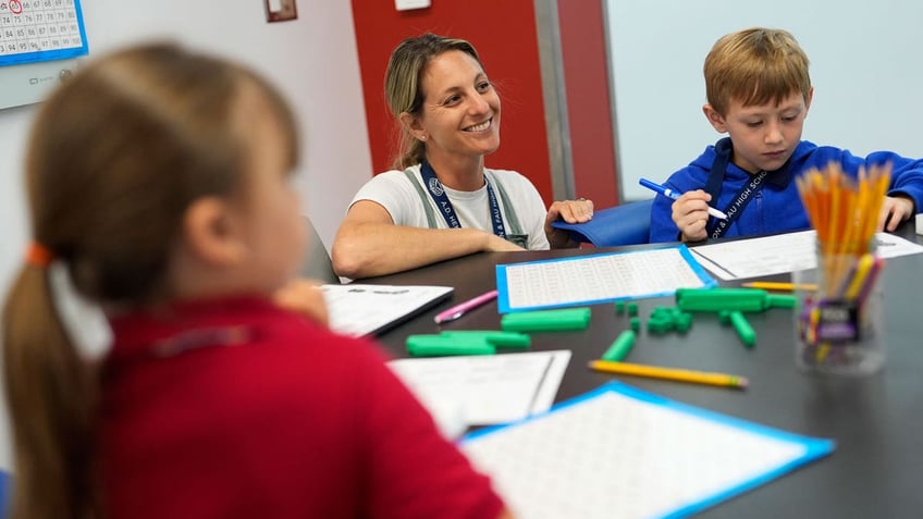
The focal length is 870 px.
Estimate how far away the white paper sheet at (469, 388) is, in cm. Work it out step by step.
Edge pixels: (390, 366), (571, 357)
Physical size parallel to the image plane ≈ 21.6 cm
Size in the image = √((571 − 390)² + (366 − 357)²) = 181 px
Distance from the camera = focal length × physical size ÷ size in the image = 870 × 21.6 ÷ 181 = 103.8 cm
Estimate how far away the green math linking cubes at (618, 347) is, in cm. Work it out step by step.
Edge pixels: (633, 330), (608, 361)
Physical size parallel to the image plane ≈ 5.0 cm
Size in the image = √((633 − 608)² + (361 − 330)²) = 40 px
Distance from the camera = focal length × physical size ÷ size in the image = 870 × 5.0 ÷ 40 = 108.8 cm
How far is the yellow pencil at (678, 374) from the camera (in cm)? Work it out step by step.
Edge pixels: (588, 364), (748, 383)
Physical size parallel to the image plane ≈ 18.4 cm
Size in the image = √((748 − 588)² + (383 − 364)²) = 161 px
Distance from the camera = focal length × physical size ÷ size in the image = 870 × 18.4 ÷ 161 = 99.4 cm
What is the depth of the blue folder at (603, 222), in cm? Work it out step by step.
Edge pixels: (551, 226), (651, 207)
Physical size parallel to the image plane ≈ 23.0 cm
Size in the image = √((651 − 551)² + (226 − 207)²) = 102 px
Distance from the camera = focal length × physical size ÷ size in the image = 870 × 23.0 ÷ 102 = 196.2 cm
